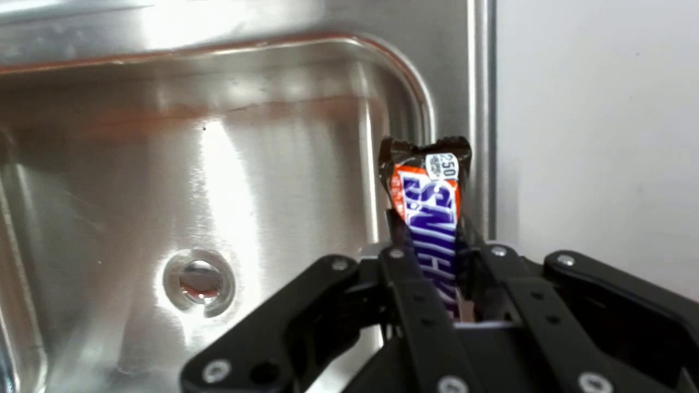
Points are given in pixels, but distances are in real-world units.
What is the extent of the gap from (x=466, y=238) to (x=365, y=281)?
4.4 cm

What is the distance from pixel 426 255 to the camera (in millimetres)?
161

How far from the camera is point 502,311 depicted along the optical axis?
0.102 m

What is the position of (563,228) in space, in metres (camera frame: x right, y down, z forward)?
(0.125, 0.018, 0.239)

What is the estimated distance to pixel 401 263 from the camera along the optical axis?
0.124 m

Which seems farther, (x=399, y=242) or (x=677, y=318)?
(x=399, y=242)

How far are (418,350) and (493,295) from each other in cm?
4.0

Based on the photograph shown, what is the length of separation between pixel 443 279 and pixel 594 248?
136mm

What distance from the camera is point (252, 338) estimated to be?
9.2 centimetres

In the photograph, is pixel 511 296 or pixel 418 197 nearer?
pixel 511 296

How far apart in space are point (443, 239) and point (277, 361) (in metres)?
0.092

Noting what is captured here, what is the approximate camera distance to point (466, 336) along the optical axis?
9.4 centimetres

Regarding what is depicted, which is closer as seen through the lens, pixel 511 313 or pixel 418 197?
pixel 511 313

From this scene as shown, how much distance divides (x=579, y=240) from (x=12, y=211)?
444 millimetres

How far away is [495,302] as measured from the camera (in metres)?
0.107

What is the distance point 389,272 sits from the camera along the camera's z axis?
0.120 meters

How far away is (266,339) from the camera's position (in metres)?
0.092

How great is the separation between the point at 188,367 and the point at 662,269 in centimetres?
26.7

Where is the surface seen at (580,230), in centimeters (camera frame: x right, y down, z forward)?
(13.5, 1.9, 23.8)

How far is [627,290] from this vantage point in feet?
0.351

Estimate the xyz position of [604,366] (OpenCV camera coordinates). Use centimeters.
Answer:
(4.7, 3.1, 7.4)

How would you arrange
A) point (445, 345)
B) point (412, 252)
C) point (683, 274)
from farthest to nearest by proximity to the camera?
1. point (683, 274)
2. point (412, 252)
3. point (445, 345)

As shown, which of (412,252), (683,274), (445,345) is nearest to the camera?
(445,345)
